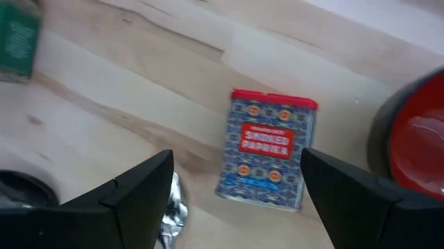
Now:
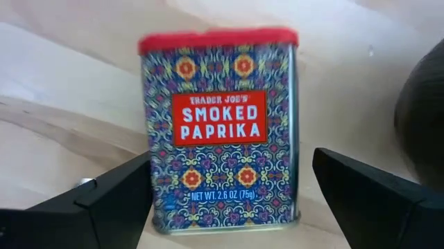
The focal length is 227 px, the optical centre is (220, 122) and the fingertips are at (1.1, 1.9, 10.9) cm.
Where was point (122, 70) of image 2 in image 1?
[207, 110]
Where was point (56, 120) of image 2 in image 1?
[155, 129]
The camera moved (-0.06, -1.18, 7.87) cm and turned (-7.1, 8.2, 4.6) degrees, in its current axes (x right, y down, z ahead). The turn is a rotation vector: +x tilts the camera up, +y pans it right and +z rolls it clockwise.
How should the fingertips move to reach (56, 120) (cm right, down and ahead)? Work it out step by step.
Match in image 1: (155, 129)
Lens distortion: small
Without the rotation = (155, 129) rotated by (7.1, -8.2, -4.6) degrees = (118, 107)
Shift in x = 118 - 56 = 62 px
Pixels from centre = 118 - 220 = -102 px
Depth = (focal length * move right - pixels from centre * move ahead) / shift = (227 * (-0.06) - (-102) * 7.87) / 62 = (-13.62 - (-802.74)) / 62 = 789.12 / 62 = 12.7 cm
Right of the camera: about -9.3 cm
Down from the camera: about -0.2 cm
Offset = (right, down, depth) - fingertips = (-9.3, -0.2, 12.7) - (1.1, 1.9, 10.9) = (-10.4, -2.1, 1.8) cm
Between the fingers? no
